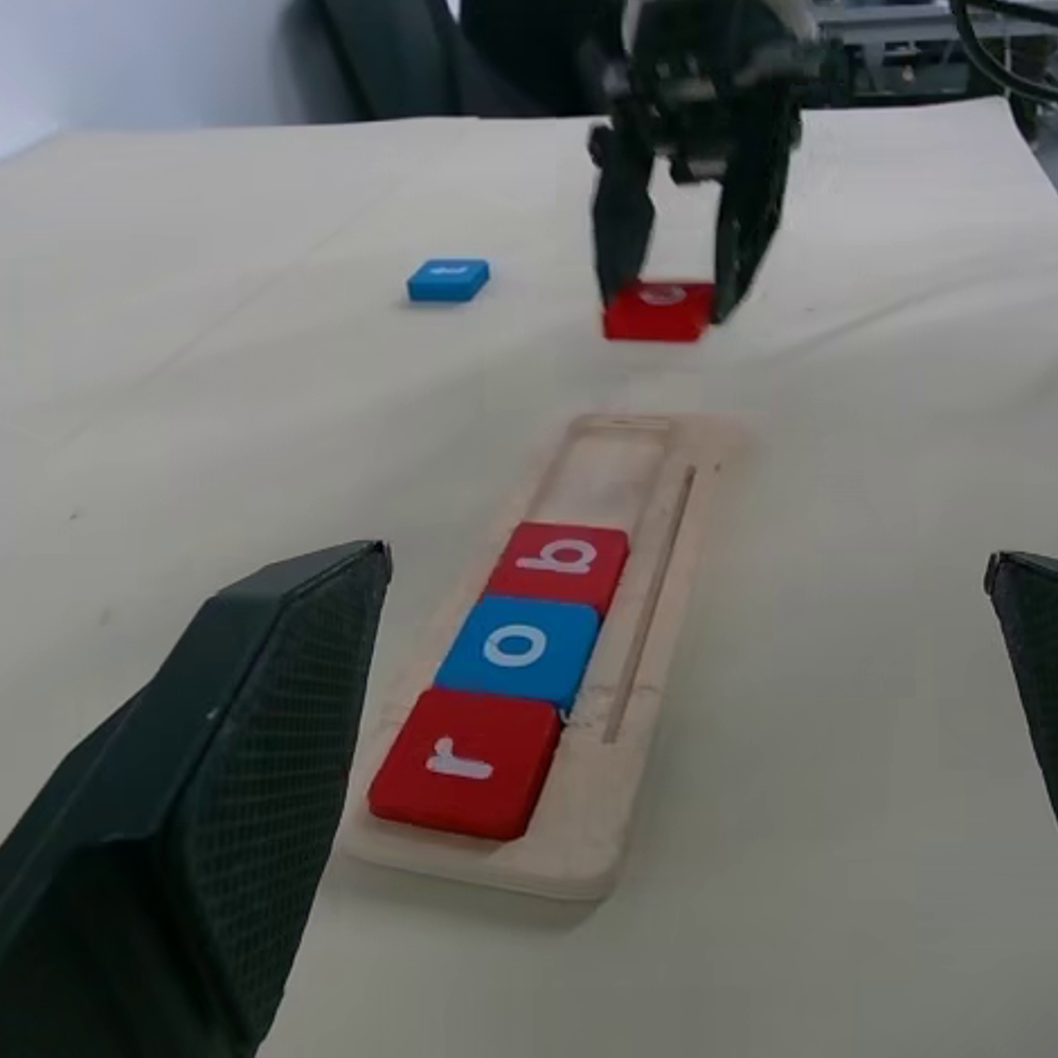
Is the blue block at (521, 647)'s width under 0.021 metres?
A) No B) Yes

A) No

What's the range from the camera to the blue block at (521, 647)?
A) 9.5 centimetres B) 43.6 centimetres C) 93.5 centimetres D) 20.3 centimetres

D) 20.3 centimetres

